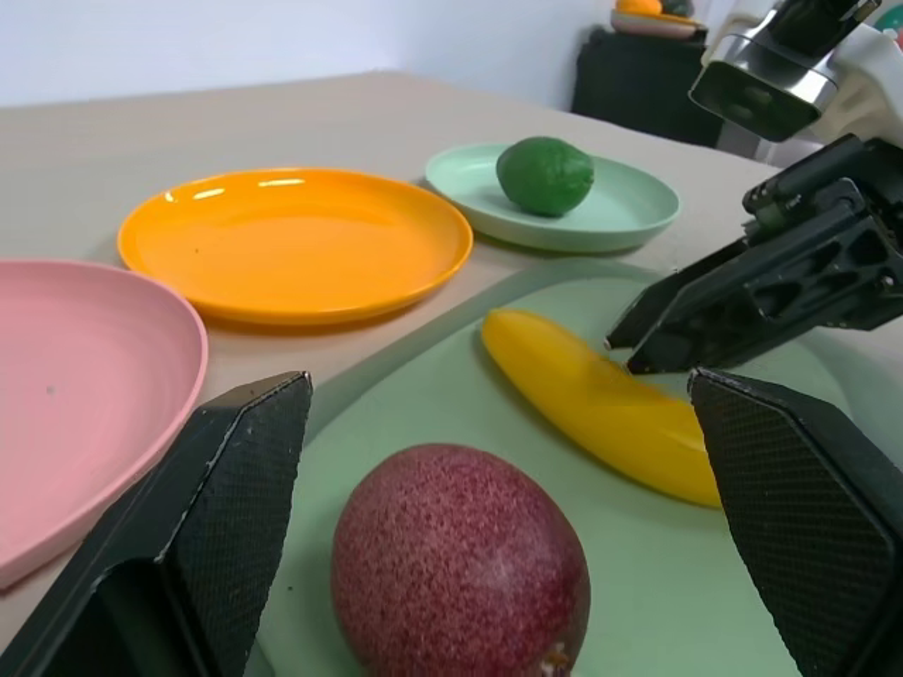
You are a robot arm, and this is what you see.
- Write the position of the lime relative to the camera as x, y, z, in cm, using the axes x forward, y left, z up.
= (39.3, -6.5, 11.7)
